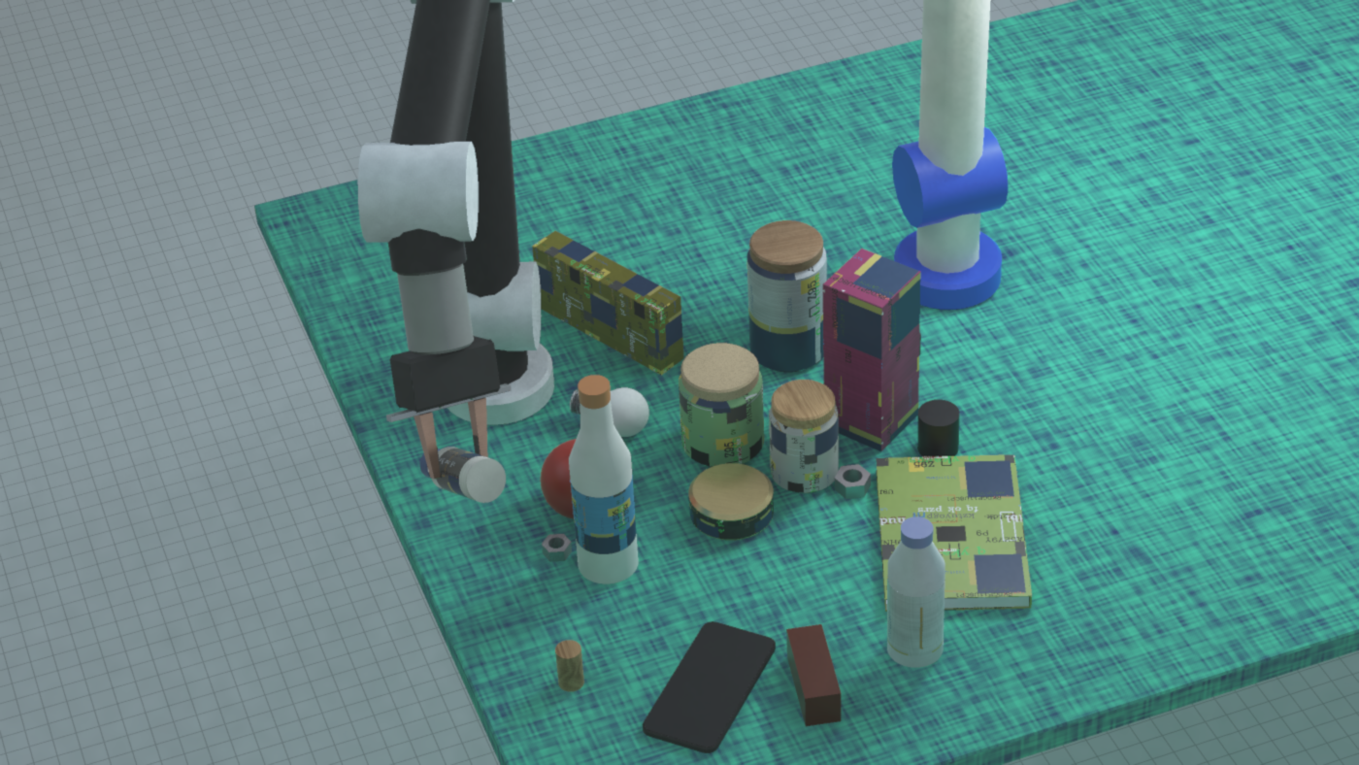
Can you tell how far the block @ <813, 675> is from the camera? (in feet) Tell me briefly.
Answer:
Estimated at 8.7 feet.
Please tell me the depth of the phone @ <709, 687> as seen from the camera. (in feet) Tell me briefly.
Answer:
Looks like 8.8 feet.
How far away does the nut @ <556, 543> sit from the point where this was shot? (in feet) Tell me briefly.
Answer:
Somewhere near 9.3 feet.
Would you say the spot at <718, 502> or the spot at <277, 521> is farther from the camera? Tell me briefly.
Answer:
My answer is the spot at <277, 521>.
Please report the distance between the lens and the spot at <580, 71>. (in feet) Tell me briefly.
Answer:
It's roughly 16.5 feet from the lens.
